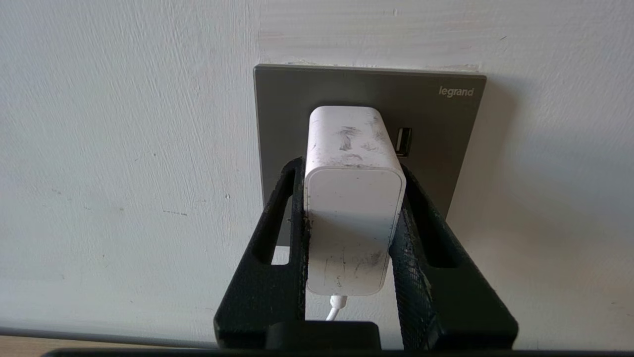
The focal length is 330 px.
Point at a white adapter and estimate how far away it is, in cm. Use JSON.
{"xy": [355, 177], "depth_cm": 9.2}
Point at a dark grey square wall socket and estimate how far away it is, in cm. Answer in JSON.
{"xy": [426, 102], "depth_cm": 13.0}
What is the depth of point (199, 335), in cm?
22.5
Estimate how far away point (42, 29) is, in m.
0.132
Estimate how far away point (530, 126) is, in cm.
14.5
